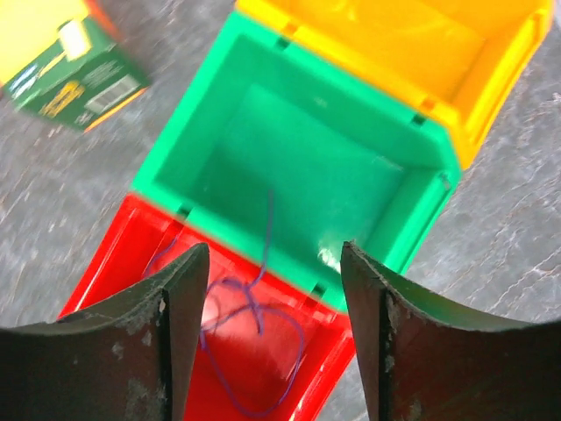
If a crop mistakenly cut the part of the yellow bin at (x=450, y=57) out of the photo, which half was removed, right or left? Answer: right
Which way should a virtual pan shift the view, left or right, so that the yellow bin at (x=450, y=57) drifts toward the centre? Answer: right
